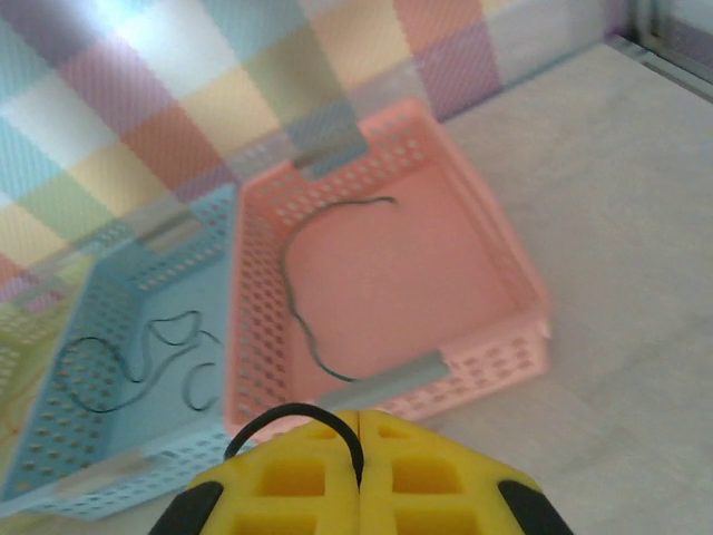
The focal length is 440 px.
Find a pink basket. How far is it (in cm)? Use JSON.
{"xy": [421, 295], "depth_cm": 37.2}
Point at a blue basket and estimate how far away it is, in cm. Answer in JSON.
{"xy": [157, 272], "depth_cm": 54.2}
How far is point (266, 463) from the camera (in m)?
0.070
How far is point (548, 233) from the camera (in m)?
0.358
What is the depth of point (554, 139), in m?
0.424
